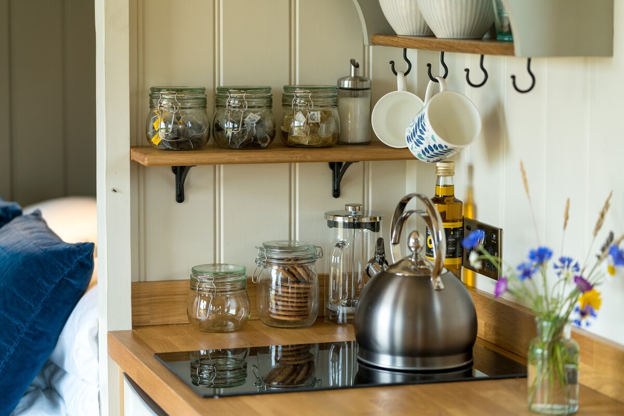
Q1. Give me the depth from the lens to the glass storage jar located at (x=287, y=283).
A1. 187.8 centimetres.

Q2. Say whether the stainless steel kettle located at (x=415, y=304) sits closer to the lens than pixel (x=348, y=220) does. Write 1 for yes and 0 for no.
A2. 1

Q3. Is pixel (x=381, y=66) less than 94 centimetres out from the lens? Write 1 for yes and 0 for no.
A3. 0

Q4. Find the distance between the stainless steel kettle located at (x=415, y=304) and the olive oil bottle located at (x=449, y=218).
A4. 27.3 centimetres.

